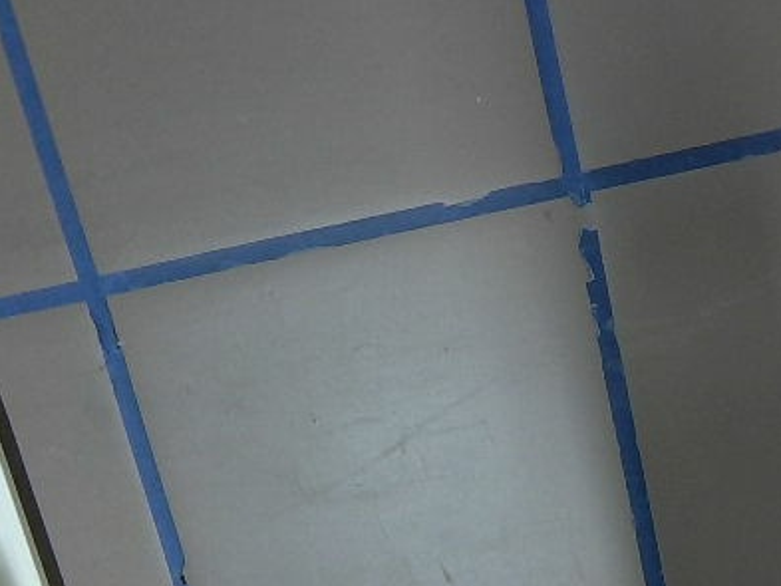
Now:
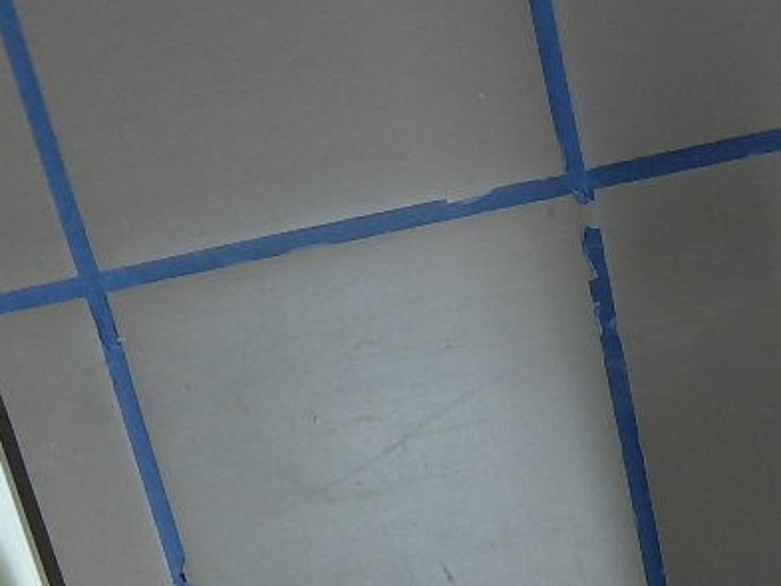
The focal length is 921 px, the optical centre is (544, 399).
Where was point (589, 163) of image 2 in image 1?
[586, 166]
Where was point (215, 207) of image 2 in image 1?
[214, 211]
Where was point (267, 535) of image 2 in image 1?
[267, 537]
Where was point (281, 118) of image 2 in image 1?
[279, 122]
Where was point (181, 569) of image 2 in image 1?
[181, 571]
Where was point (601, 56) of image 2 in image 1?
[597, 59]
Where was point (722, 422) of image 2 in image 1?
[719, 422]
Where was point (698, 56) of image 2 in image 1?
[694, 59]
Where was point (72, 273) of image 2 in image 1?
[72, 277]
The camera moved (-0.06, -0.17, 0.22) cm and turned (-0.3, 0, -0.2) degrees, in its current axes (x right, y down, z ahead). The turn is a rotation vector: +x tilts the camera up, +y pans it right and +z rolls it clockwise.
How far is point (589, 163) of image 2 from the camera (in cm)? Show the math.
Match in image 1: (586, 166)
Lens distortion: small
Corrected for the turn = (586, 166) rotated by (0.3, 0, 0.2) degrees = (587, 161)
Parallax in x = 587 - 589 = -2 px, too small to triangulate
Estimated depth ≈ 43.3 cm
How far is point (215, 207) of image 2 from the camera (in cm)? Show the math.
Match in image 1: (214, 211)
Lens distortion: small
Corrected for the turn = (214, 211) rotated by (0.3, 0, 0.2) degrees = (214, 205)
Parallax in y = 205 - 207 = -2 px, too small to triangulate
Estimated depth ≈ 43.8 cm
